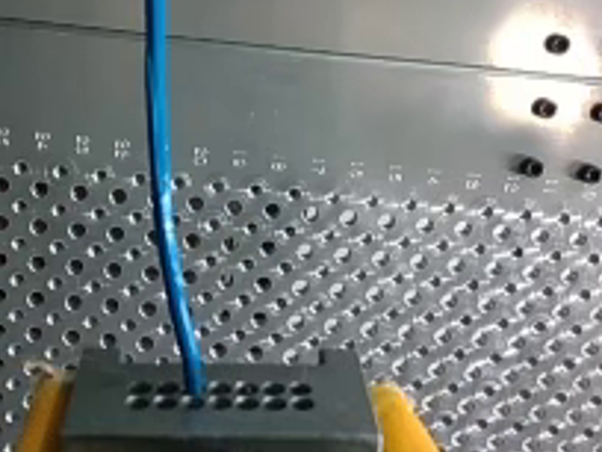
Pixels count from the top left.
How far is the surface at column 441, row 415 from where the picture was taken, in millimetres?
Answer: 504
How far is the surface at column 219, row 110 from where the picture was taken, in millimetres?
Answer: 445
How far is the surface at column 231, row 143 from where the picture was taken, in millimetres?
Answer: 450
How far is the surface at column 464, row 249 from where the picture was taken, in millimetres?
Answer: 479
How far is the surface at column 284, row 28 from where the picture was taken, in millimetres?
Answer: 438
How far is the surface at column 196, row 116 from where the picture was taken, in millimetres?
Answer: 444
